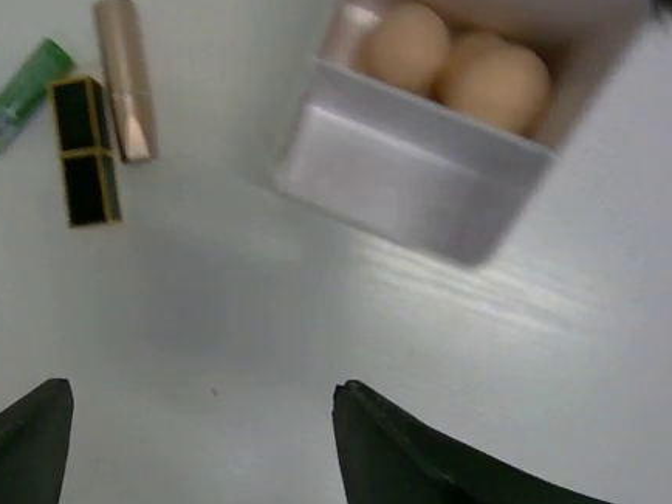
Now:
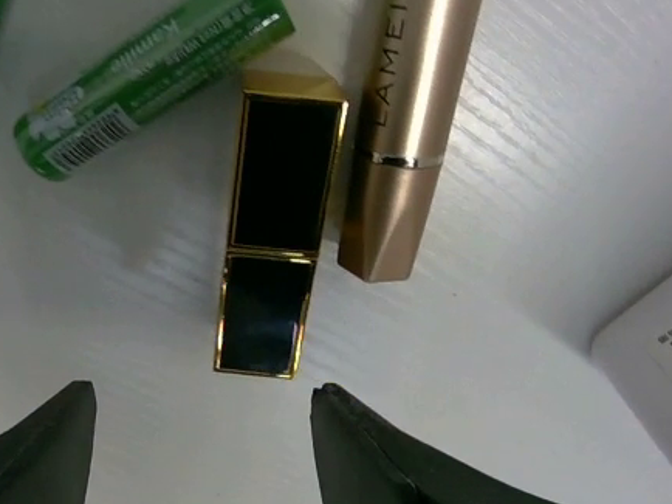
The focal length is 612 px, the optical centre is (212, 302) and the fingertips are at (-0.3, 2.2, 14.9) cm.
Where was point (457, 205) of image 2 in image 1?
[170, 119]
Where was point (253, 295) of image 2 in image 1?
[79, 178]
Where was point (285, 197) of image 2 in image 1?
[78, 124]
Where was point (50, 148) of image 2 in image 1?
out of view
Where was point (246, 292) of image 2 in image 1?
[77, 178]
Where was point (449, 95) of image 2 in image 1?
[137, 63]
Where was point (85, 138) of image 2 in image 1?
out of view
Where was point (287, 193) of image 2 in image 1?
[78, 121]
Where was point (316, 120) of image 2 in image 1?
[81, 87]
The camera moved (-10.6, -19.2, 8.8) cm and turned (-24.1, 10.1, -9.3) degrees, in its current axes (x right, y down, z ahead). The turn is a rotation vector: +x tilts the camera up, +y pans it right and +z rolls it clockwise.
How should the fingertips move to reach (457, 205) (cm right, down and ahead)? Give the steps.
Same point in image 1: (170, 119)
Lens distortion: small
With the camera's turn undone = (170, 119) rotated by (24.1, -10.1, 9.3) degrees = (96, -253)
Shift in y = -253 - 205 = -458 px
Pixels from centre = -253 - 302 = -555 px
Depth = (focal length · move down - pixels from centre · move ahead) / shift = (612 · (-19.2) - (-555) · 8.8) / (-458) = (-11750.4 - (-4884)) / (-458) = -6866.4 / (-458) = 15.0 cm
Right of the camera = (x - centre x) · depth / focal length = (457 - 212) · 15.0 / 612 = 6.0 cm
Down from the camera = (y - centre y) · depth / focal length = (205 - 302) · 15.0 / 612 = -2.4 cm
From the fingertips = (right, down, depth) - fingertips = (6.0, -2.4, 15.0) - (-0.3, 2.2, 14.9) = (6.3, -4.6, 0.1) cm
Between the fingers? no
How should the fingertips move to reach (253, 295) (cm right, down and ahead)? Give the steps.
Same point in image 1: (79, 178)
Lens distortion: small
With the camera's turn undone = (79, 178) rotated by (24.1, -10.1, 9.3) degrees = (-31, -193)
Shift in y = -193 - 295 = -488 px
Pixels from centre = -193 - 302 = -495 px
Depth = (focal length · move down - pixels from centre · move ahead) / shift = (612 · (-19.2) - (-495) · 8.8) / (-488) = (-11750.4 - (-4356)) / (-488) = -7394.4 / (-488) = 15.2 cm
Right of the camera = (x - centre x) · depth / focal length = (253 - 212) · 15.2 / 612 = 1.0 cm
Down from the camera = (y - centre y) · depth / focal length = (295 - 302) · 15.2 / 612 = -0.2 cm
From the fingertips = (right, down, depth) - fingertips = (1.0, -0.2, 15.2) - (-0.3, 2.2, 14.9) = (1.3, -2.4, 0.3) cm
Between the fingers? no
